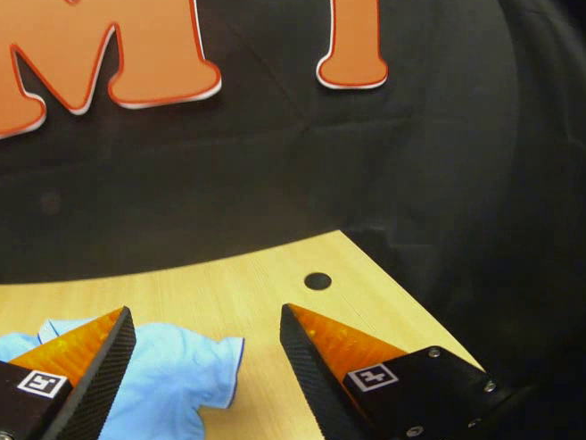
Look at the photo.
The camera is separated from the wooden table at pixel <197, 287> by 20 in.
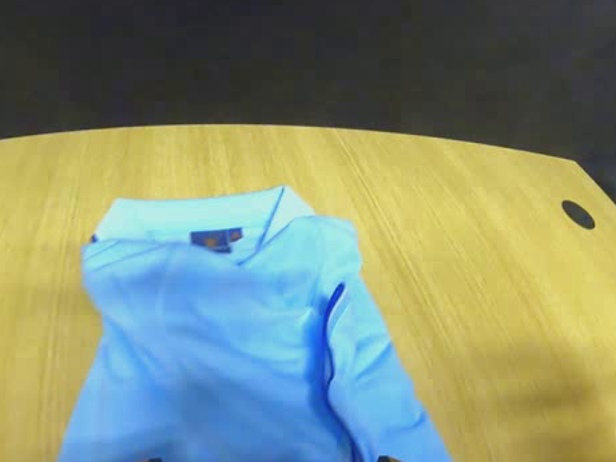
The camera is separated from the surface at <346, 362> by 10 in.
